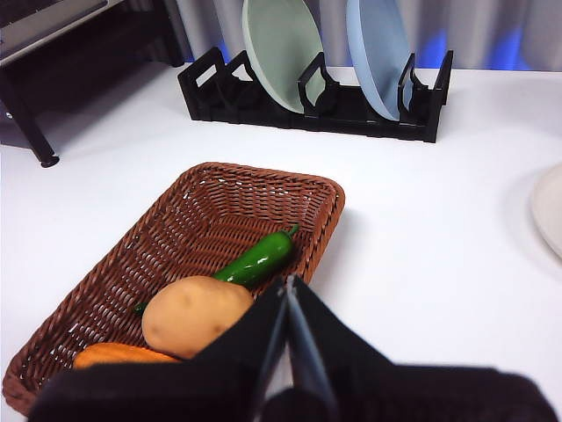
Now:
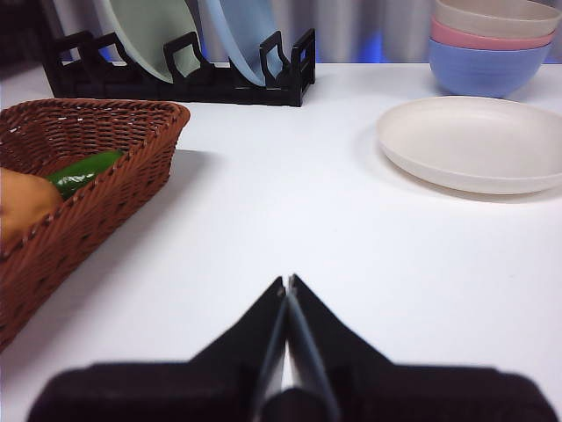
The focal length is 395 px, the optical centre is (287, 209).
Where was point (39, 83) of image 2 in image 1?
[171, 96]
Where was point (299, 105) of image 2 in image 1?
[434, 140]
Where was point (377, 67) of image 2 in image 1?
[516, 77]
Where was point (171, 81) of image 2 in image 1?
[302, 112]
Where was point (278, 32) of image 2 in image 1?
[412, 55]
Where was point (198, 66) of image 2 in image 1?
[324, 87]
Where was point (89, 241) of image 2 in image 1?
hidden
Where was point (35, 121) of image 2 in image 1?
[201, 185]
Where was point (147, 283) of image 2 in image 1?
hidden
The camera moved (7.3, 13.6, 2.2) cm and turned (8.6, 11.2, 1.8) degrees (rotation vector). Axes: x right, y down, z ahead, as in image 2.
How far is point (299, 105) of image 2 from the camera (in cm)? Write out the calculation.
Match in image 1: (434, 140)
Lens distortion: small
With the camera's turn undone = (434, 140) rotated by (-8.6, -11.2, -1.8) degrees = (348, 199)
Parallax in y = 199 - 105 = 94 px
Pixels from centre = 199 - 209 = -10 px
Depth = (focal length * move down - pixels from centre * move ahead) / parallax = (395 * 13.6 - (-10) * 2.2) / 94 = (5372 - (-22)) / 94 = 5394 / 94 = 57.4 cm
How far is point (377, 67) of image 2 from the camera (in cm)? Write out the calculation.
Match in image 1: (516, 77)
Lens distortion: small
With the camera's turn undone = (516, 77) rotated by (-8.6, -11.2, -1.8) degrees = (413, 143)
Parallax in y = 143 - 67 = 76 px
Pixels from centre = 143 - 209 = -66 px
Depth = (focal length * move down - pixels from centre * move ahead) / parallax = (395 * 13.6 - (-66) * 2.2) / 76 = (5372 - (-145.2)) / 76 = 5517.2 / 76 = 72.6 cm
